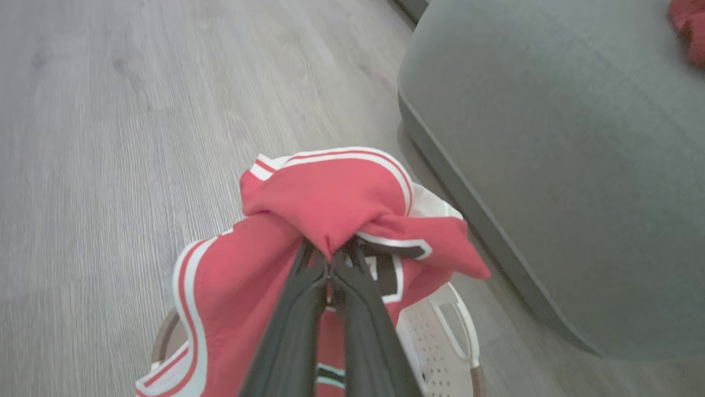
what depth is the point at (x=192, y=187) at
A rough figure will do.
about 50 cm
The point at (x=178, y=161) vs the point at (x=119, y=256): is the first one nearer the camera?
no
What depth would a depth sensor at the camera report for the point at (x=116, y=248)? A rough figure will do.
about 43 cm
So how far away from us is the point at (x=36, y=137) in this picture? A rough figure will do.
about 49 cm
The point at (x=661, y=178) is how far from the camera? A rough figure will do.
about 28 cm
